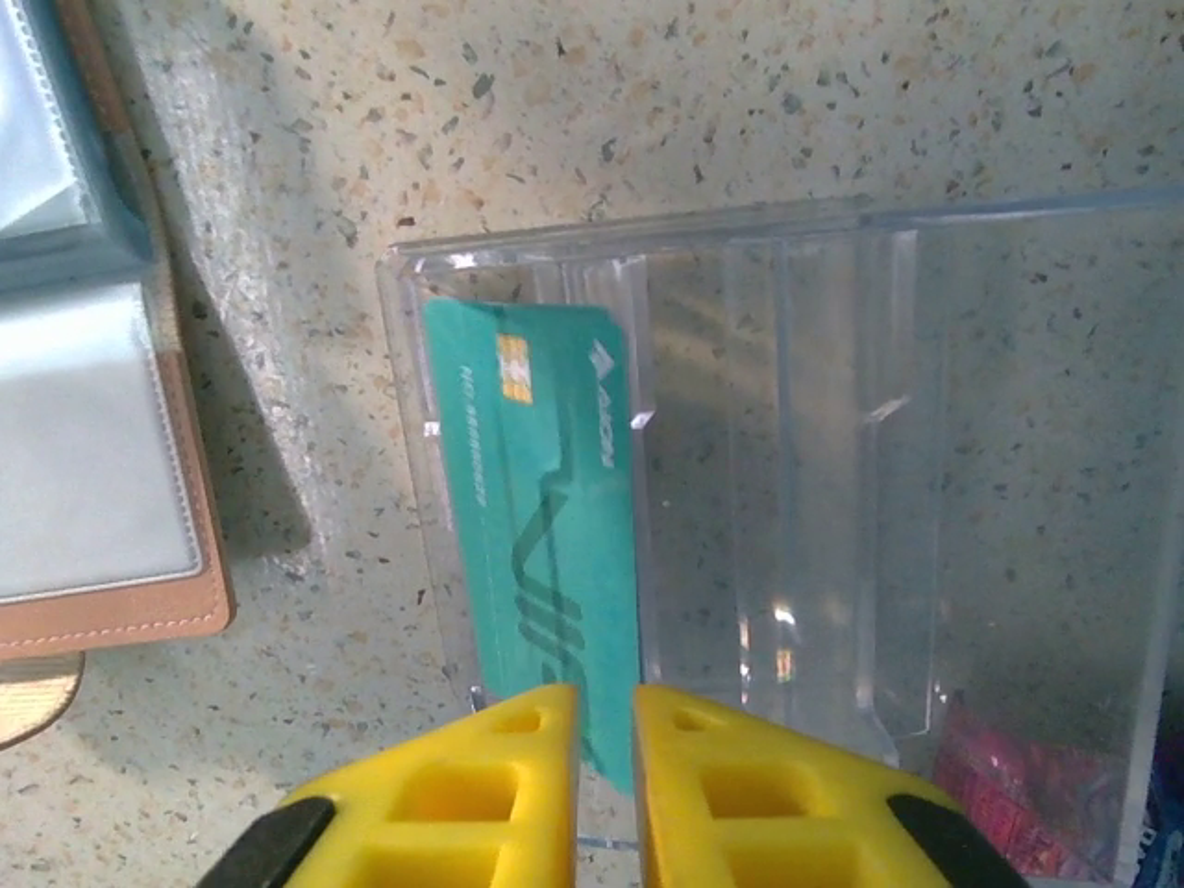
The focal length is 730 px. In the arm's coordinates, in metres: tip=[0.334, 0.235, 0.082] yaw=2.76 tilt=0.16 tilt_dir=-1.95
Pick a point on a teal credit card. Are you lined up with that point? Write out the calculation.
Teal credit card: at (531, 378)
Going straight down, the gripper lands at: (604, 621)
Error right in the image ~ -0.011 m
Error up in the image ~ 0.038 m
Image right, in the arm's axes = (cos(yaw), sin(yaw)) = (cos(2.76), sin(2.76)) = (-0.928, 0.372)
Image up, in the arm's axes = (-sin(yaw), cos(yaw)) = (-0.372, -0.928)
Move = error right * image right + error up * image up = -0.011 * (-0.928, 0.372) + 0.038 * (-0.372, -0.928) = (-0.004, -0.039) m
New position = tip + move = (0.334, 0.235) + (-0.004, -0.039) = (0.330, 0.196) m
Length of the move = sqrt((-0.004)**2 + (-0.039)**2) = 0.039 m
Lined up (within 0.02 m)? 0.039 >= 0.02, so no
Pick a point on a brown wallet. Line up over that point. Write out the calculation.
Brown wallet: at (145, 609)
Going straight down, the gripper lands at: (604, 621)
Error right in the image ~ -0.095 m
Error up in the image ~ -0.013 m
Image right, in the arm's axes = (cos(yaw), sin(yaw)) = (cos(2.76), sin(2.76)) = (-0.928, 0.372)
Image up, in the arm's axes = (-sin(yaw), cos(yaw)) = (-0.372, -0.928)
Move = error right * image right + error up * image up = -0.095 * (-0.928, 0.372) + (-0.013) * (-0.372, -0.928) = (0.093, -0.023) m
New position = tip + move = (0.334, 0.235) + (0.093, -0.023) = (0.427, 0.212) m
Length of the move = sqrt(0.093**2 + (-0.023)**2) = 0.096 m
Already lined up (within 0.02 m)? 0.096 >= 0.02, so no
